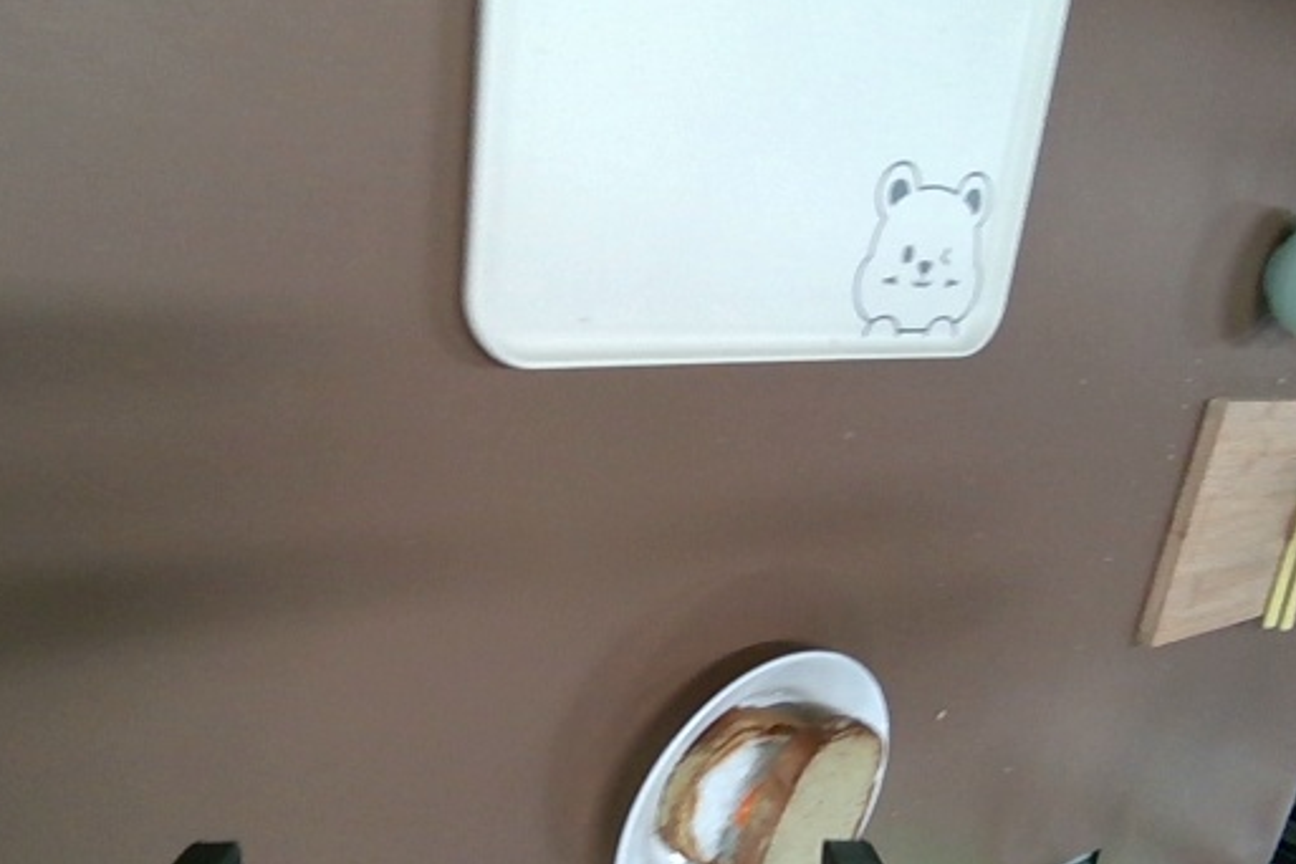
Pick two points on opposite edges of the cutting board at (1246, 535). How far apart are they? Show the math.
Real size ≈ 23.3 cm
Edges: (1218, 628), (1287, 403)
Size in the image = √((1287 - 1218)² + (628 - 403)²) = 235 px
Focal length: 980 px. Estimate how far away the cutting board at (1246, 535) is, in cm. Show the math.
Distance = focal length · real size / size in the image = 980 · 23.3 / 235 = 97.2 cm
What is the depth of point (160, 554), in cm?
38.7
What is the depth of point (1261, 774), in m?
1.269
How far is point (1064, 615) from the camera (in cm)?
82.9
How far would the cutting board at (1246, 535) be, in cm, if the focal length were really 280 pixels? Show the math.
Distance = focal length · real size / size in the image = 280 · 23.3 / 235 = 27.8 cm
